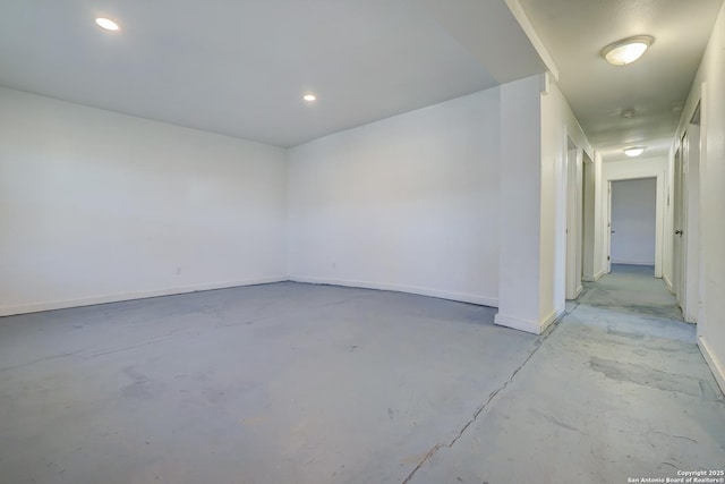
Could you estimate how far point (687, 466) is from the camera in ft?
4.44

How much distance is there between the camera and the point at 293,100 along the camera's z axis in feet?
14.3

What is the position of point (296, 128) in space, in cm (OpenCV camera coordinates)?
(-116, -199, 564)

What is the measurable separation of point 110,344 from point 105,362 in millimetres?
523

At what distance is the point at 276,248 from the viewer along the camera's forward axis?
684cm

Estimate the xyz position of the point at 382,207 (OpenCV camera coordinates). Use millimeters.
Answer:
(331, -568, 5363)

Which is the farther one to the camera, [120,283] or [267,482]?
[120,283]

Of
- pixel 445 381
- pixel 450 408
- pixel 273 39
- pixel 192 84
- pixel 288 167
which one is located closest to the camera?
pixel 450 408

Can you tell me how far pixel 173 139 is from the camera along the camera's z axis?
537 centimetres

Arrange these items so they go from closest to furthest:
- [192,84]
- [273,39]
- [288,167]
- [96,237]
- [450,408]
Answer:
[450,408]
[273,39]
[192,84]
[96,237]
[288,167]

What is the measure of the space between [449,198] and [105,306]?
5022mm

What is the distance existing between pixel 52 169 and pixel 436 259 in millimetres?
5396

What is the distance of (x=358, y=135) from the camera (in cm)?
565

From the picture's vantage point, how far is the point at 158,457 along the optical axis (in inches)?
56.6

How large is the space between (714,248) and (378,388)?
2586 mm

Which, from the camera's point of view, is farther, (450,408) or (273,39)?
(273,39)

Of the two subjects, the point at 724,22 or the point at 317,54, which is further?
the point at 317,54

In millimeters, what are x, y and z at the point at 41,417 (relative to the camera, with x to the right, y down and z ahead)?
(-1761, 963, 1760)

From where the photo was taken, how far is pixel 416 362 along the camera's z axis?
245 cm

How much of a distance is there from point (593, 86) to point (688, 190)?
154 cm

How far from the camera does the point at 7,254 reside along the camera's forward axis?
4.02 meters

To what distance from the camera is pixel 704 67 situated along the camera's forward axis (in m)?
2.84

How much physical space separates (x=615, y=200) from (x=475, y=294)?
26.6ft
